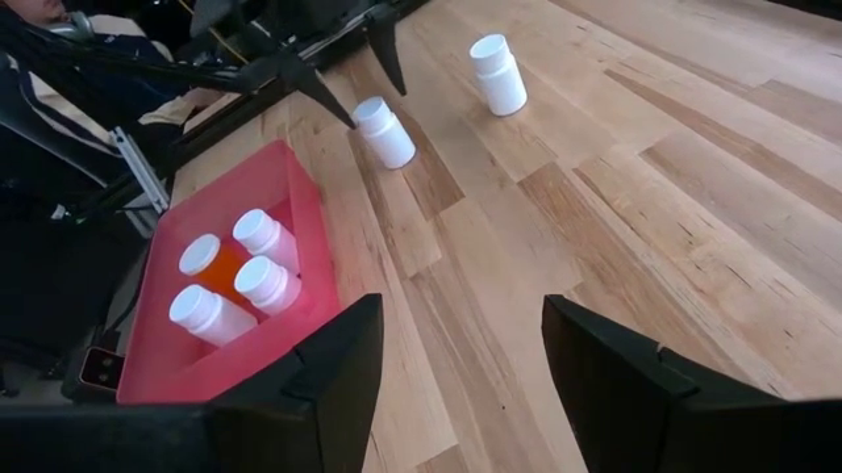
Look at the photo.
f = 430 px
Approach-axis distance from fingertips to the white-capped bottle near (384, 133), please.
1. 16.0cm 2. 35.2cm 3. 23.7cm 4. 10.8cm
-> 2
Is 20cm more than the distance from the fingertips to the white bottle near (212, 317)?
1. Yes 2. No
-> 2
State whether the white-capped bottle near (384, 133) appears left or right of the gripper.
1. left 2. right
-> 1
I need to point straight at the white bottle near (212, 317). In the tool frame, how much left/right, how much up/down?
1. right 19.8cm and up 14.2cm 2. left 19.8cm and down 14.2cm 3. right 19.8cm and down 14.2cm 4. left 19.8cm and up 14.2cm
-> 2
